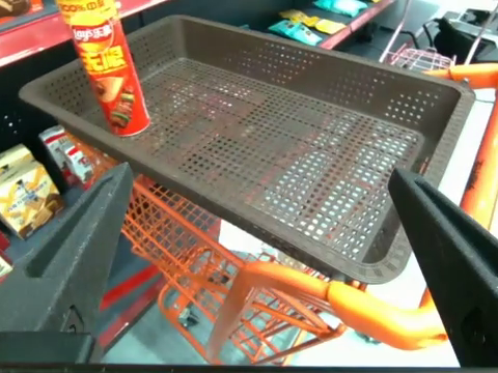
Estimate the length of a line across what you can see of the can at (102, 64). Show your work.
Real size ≈ 6.0 cm
Endpoints: (86, 71), (130, 53)
Apparent size = √((130 − 86)² + (71 − 53)²) = 48 px
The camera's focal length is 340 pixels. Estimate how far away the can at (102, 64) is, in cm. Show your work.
Depth = focal length × real size ÷ apparent size = 340 × 6.0 ÷ 48 = 42.5 cm
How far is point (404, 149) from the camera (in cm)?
47.9
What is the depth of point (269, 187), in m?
0.446
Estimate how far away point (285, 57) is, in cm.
56.8
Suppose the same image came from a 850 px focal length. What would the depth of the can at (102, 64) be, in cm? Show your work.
Depth = focal length × real size ÷ apparent size = 850 × 6.0 ÷ 48 = 106.2 cm
